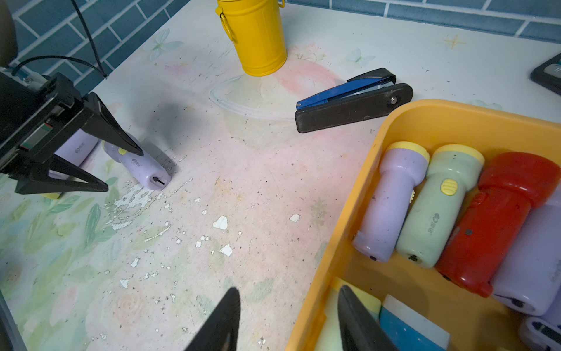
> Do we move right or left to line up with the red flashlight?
Confirmed: right.
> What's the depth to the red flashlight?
172 mm from the camera.
